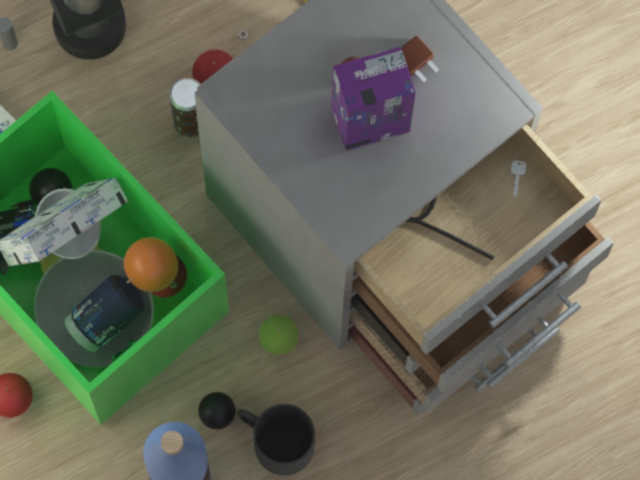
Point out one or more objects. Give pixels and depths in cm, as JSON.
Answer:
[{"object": "ball", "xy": [217, 410], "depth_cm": 358.9}]

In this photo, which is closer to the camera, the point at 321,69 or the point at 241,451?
the point at 321,69

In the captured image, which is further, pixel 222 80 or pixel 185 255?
pixel 185 255

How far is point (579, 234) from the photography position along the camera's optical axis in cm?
341.8

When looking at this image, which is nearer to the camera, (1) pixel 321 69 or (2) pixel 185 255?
(1) pixel 321 69

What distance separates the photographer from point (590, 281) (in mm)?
3708

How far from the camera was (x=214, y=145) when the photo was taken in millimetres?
3417

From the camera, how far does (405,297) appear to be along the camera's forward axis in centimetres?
330.0

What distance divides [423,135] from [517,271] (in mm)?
224

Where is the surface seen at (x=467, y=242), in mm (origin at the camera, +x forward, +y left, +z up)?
(3318, -203, -3)

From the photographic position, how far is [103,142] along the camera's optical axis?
3763 millimetres

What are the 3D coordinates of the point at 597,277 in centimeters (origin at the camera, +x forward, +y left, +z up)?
(371.0, -42.6, -5.8)

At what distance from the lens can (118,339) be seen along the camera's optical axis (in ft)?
12.02

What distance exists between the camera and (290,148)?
3.27 metres

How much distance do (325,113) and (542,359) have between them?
24.58 inches

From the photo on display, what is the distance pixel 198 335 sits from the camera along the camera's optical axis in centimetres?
365.8

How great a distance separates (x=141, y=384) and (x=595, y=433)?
2.258 feet

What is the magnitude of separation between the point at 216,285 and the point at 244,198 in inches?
5.21
